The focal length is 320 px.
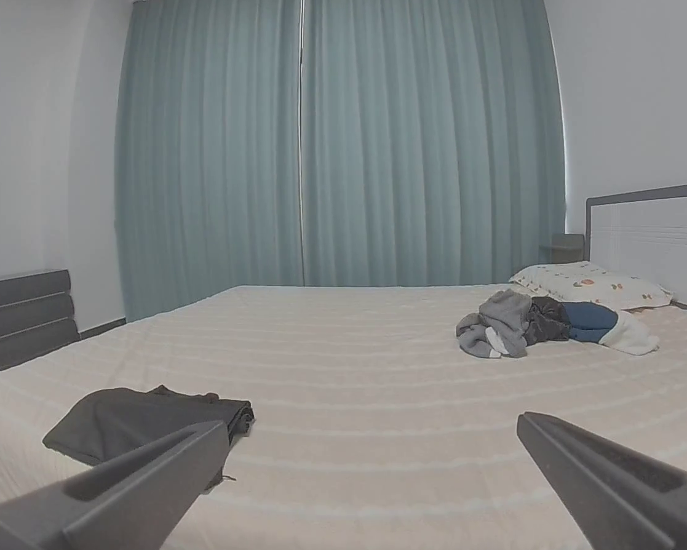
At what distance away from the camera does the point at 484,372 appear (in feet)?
2.029

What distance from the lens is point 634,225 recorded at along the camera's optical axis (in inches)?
41.19

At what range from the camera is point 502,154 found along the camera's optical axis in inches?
69.28

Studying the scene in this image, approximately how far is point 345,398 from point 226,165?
1986 mm

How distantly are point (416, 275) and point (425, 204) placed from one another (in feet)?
1.466

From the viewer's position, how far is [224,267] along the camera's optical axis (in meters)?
2.207

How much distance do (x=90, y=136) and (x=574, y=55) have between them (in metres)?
3.367

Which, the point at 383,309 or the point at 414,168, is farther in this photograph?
the point at 414,168

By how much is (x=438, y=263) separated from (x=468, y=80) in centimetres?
118.7

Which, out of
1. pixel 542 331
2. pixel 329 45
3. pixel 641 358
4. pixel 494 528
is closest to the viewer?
pixel 494 528

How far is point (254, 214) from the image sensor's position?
2.098 meters

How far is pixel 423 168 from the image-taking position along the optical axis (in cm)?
185.6

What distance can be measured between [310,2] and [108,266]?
2506 millimetres

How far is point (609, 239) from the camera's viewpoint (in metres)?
1.247

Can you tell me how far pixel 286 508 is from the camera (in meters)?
0.313

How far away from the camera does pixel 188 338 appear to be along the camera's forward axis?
0.903m

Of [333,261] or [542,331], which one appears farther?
[333,261]

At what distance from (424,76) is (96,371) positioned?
215.8 centimetres

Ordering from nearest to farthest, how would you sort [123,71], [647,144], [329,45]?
[647,144] → [329,45] → [123,71]

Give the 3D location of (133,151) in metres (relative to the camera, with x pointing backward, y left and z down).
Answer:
(-2.202, 1.700, -0.968)

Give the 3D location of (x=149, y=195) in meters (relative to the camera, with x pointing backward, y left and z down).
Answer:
(-2.230, 1.510, -0.603)

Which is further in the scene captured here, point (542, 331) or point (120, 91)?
point (120, 91)

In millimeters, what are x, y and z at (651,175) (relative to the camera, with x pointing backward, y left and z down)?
(-930, -1256, -401)
